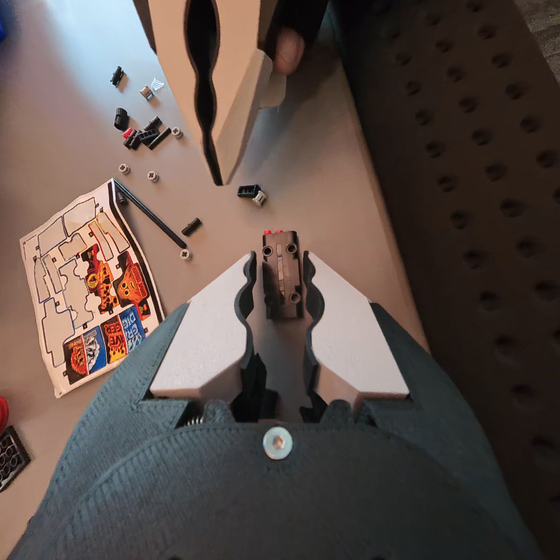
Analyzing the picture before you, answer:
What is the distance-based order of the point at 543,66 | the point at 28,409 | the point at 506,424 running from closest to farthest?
the point at 506,424, the point at 543,66, the point at 28,409

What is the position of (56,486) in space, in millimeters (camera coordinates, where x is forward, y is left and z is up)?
(46, 44, -41)

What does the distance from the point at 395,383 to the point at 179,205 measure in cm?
18.3

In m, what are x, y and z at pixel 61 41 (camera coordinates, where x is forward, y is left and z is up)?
(0.243, 0.226, 0.246)

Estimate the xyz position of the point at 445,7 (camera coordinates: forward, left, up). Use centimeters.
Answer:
(14.4, -10.1, 16.7)

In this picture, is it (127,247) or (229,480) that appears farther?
(127,247)

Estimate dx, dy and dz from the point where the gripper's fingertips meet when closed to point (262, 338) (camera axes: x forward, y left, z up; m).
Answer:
(0.002, 0.012, -0.054)

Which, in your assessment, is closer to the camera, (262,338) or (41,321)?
(262,338)

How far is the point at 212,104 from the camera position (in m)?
0.132

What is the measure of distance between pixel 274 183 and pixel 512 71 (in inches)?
5.76

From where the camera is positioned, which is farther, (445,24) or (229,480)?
(445,24)

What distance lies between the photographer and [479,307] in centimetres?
11.6

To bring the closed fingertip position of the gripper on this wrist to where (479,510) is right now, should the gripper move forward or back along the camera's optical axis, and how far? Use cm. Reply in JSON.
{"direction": "back", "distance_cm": 11.0}

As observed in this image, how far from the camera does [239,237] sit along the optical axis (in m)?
0.169

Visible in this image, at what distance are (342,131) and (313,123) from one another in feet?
0.074

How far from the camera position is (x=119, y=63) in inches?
8.69

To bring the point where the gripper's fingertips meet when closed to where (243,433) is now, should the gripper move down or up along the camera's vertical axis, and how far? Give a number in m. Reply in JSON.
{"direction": "down", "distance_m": 0.049}

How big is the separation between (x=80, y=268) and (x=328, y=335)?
21.1 cm

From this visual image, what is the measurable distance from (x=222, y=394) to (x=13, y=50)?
436 mm

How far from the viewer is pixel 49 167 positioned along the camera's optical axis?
0.216 metres

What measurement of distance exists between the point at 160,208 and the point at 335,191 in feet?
0.444

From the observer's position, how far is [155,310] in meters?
0.170

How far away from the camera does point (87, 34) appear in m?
0.236

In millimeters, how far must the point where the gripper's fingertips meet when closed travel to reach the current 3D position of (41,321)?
201

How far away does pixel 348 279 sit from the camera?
14.9cm

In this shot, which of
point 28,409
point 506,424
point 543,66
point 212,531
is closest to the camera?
point 212,531

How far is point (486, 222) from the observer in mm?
121
